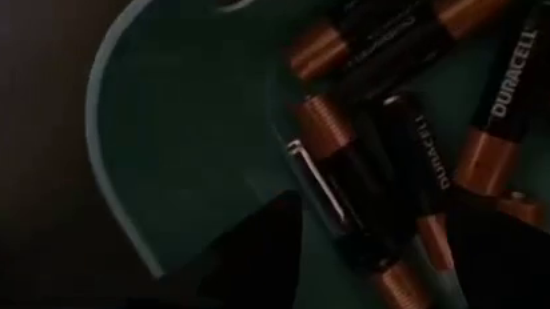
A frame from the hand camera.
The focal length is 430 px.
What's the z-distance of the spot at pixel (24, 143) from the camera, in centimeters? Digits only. 18.4
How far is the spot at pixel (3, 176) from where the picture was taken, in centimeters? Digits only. 19.1
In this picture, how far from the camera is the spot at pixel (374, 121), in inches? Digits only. 4.5
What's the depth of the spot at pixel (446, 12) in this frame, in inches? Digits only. 3.9
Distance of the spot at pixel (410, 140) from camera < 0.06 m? No
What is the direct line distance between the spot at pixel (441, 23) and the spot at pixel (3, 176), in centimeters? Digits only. 18.0
